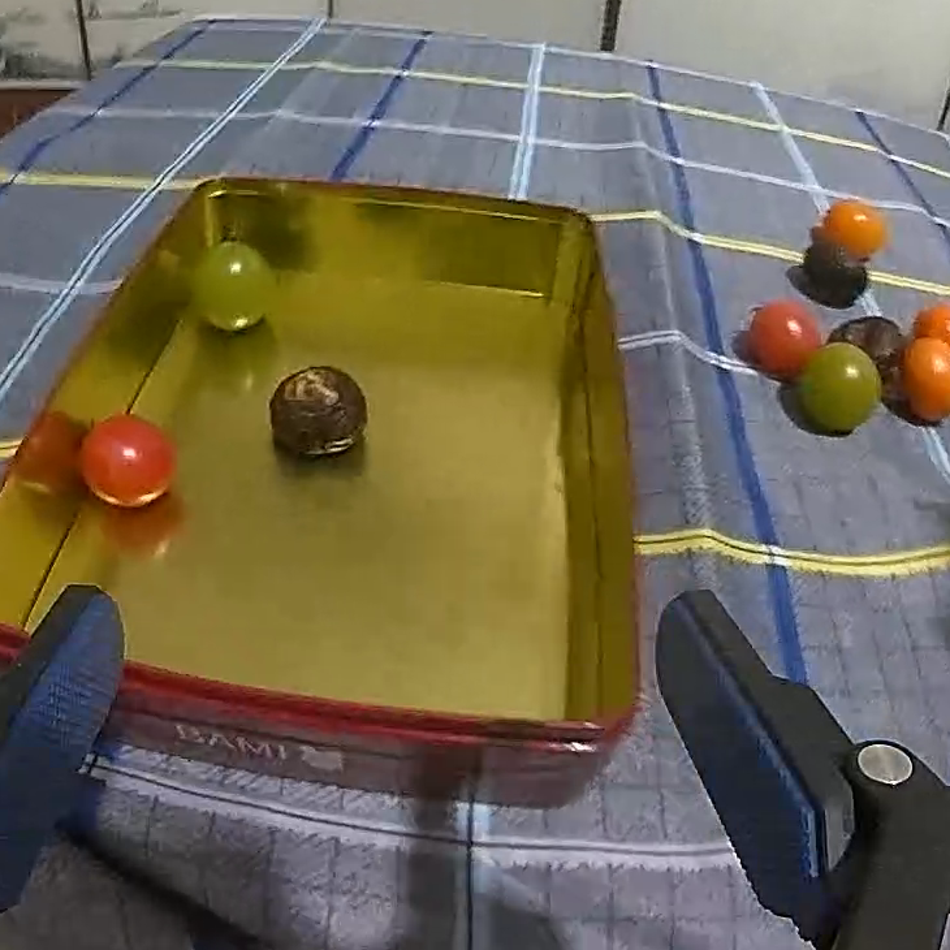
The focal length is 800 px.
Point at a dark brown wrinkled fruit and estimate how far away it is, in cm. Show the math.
Position in the image: (319, 413)
Endpoints: (267, 414), (367, 414)
Apparent size = 367 - 267 = 100 px
Actual size ≈ 3.6 cm
Depth = focal length · actual size / apparent size = 800 · 3.6 / 100 = 28.8 cm
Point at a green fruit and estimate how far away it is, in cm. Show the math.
Position in the image: (234, 283)
Endpoints: (211, 327), (254, 249)
Apparent size = √((254 - 211)² + (327 - 249)²) = 89 px
Actual size ≈ 3.7 cm
Depth = focal length · actual size / apparent size = 800 · 3.7 / 89 = 33.3 cm
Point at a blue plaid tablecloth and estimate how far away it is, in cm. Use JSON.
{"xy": [840, 644], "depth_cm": 22.3}
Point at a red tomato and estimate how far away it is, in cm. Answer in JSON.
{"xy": [784, 335], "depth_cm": 31.7}
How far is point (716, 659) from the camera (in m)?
0.089
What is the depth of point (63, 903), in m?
0.159
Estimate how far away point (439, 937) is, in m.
0.160
